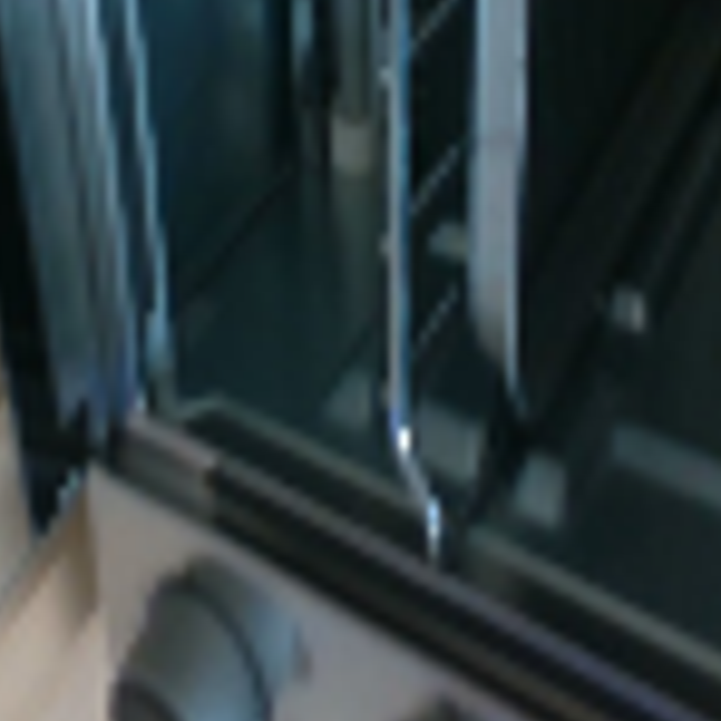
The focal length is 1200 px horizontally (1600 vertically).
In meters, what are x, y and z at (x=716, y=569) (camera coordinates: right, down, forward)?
(0.071, 0.032, 0.249)

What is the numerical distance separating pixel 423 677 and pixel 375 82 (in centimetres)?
12.7

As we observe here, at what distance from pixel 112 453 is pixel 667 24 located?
17.9 centimetres

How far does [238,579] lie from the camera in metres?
0.273

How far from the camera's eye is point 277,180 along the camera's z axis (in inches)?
12.87

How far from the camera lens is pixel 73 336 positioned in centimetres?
26.9

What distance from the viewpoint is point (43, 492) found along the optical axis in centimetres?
28.7

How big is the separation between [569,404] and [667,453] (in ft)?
0.073

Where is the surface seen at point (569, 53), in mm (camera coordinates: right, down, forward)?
(45, -49, 262)

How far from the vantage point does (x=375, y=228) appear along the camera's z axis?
317 mm

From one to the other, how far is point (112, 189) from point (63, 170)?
11mm

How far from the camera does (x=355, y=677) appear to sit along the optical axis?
265mm

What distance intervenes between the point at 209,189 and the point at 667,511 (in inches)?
4.91

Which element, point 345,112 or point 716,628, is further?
point 345,112

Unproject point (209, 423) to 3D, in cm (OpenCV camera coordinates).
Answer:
(-3.5, 1.1, 27.7)

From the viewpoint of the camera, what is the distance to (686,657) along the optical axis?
23.8 centimetres

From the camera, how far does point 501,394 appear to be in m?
0.258

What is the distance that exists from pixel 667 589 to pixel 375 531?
59mm

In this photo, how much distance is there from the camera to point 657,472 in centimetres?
26.5
